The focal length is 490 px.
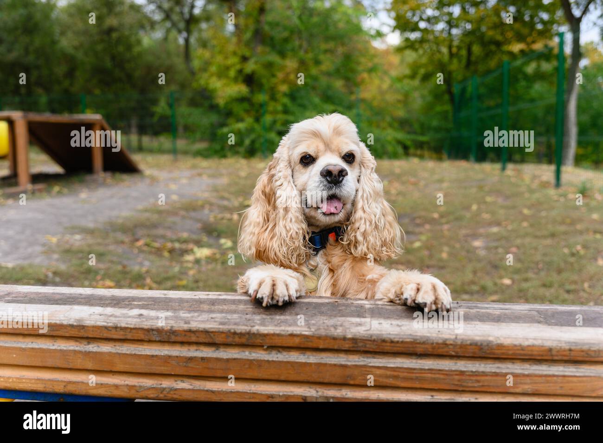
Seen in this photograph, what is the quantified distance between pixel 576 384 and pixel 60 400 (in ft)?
5.97

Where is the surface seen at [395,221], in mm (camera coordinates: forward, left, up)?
(2801, -537, -1)

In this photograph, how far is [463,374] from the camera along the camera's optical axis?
1.62 meters

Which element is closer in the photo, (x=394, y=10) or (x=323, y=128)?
(x=323, y=128)

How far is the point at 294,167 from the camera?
265 cm

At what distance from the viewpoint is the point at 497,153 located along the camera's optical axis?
63.7 feet

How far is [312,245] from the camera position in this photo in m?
2.65

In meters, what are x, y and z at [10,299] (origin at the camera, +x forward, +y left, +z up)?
(1.99, 1.18, -0.32)

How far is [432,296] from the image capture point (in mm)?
1828

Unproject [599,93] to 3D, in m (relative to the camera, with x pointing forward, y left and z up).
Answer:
(16.67, -10.16, 4.36)

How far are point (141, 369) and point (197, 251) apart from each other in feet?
14.4

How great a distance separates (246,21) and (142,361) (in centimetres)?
1833

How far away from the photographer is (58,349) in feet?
5.79

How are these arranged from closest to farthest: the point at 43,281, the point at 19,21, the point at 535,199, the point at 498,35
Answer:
the point at 43,281, the point at 535,199, the point at 498,35, the point at 19,21

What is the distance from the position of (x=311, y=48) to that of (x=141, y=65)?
13.0m

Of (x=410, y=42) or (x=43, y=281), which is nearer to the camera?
(x=43, y=281)

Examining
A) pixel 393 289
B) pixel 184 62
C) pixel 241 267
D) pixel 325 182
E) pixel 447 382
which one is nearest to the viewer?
pixel 447 382

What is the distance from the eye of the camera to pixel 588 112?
2069 cm

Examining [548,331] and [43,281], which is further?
[43,281]

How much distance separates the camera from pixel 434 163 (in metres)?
16.3

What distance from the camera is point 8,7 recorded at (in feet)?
75.7

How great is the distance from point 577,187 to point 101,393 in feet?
31.3
